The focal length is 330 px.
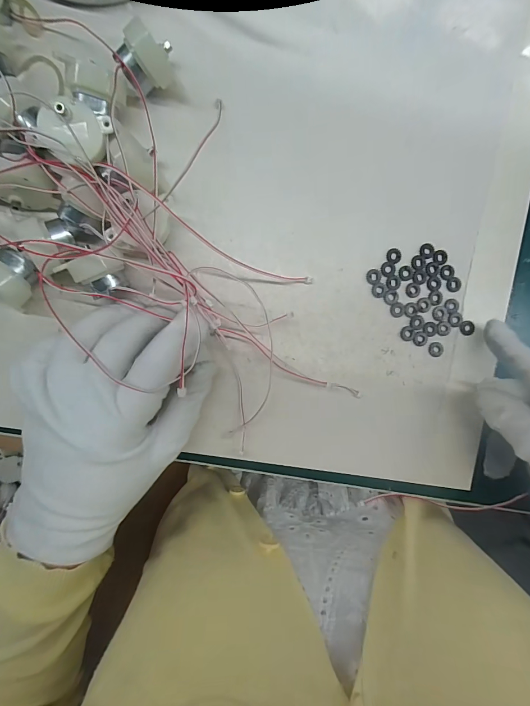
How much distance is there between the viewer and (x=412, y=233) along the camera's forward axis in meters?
0.235

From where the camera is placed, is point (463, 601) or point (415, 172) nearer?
point (463, 601)

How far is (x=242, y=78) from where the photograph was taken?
0.217 m

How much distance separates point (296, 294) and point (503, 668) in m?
0.214

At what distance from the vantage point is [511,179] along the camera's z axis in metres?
0.240

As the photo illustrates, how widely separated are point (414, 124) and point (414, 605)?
29.6cm

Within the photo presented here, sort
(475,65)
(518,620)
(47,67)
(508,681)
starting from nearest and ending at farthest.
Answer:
(508,681), (518,620), (47,67), (475,65)

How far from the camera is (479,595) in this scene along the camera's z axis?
0.171m

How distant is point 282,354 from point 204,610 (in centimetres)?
15.1

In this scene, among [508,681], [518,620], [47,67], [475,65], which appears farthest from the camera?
[475,65]

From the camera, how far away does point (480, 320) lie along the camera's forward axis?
0.242 m

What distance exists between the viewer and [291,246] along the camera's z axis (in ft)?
0.753

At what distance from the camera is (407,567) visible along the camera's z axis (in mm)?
186

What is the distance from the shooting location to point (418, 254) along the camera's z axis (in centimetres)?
23.6

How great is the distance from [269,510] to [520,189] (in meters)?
0.298

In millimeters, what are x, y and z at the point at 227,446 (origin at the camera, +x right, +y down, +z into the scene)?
(-26, 65, 231)

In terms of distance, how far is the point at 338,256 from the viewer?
9.11 inches

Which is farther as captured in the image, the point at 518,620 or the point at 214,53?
the point at 214,53

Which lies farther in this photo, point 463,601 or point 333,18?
point 333,18

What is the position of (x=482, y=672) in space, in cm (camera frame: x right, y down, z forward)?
(9.4, 13.8, 14.2)

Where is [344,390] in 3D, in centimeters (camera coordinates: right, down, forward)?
(5.7, 2.7, 23.8)

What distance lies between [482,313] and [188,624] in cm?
26.8

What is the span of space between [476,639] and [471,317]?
0.189 meters
